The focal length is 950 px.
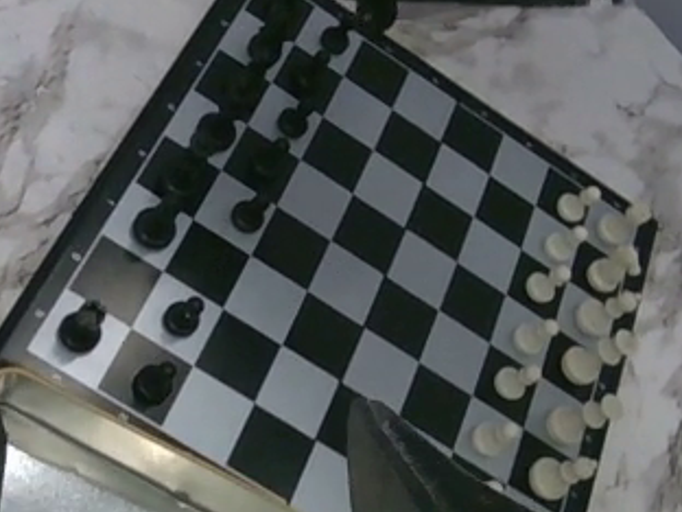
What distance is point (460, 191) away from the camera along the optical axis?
0.520 m

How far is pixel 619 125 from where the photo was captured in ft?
2.056

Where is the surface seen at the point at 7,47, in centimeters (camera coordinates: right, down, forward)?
(-16.1, -10.1, 44.4)

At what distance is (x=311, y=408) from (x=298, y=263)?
0.070 m

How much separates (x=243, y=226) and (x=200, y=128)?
52 millimetres

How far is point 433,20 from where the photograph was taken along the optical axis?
586 mm

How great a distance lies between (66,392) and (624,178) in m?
0.396

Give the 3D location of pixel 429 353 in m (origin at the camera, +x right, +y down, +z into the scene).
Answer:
(0.041, 0.048, 0.467)

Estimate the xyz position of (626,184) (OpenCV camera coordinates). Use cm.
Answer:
(17.2, -4.3, 60.8)

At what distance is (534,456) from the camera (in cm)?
47.1

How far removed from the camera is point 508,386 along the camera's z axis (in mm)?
476

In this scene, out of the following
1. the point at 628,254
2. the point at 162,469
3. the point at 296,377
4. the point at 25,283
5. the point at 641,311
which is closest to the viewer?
the point at 162,469

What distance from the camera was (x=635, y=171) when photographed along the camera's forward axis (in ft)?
2.024

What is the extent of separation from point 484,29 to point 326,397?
28.2 cm

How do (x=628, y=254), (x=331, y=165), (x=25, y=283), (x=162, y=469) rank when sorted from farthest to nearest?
(x=628, y=254) > (x=331, y=165) > (x=25, y=283) > (x=162, y=469)

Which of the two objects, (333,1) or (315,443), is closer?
(315,443)

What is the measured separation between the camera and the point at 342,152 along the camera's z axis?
492 millimetres

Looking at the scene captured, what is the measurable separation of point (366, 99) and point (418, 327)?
128 millimetres

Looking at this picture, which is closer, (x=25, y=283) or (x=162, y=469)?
(x=162, y=469)

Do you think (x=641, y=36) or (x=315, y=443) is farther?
(x=641, y=36)

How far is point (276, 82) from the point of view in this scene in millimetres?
491

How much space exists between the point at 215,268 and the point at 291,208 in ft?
0.179

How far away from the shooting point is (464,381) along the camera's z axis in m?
0.469
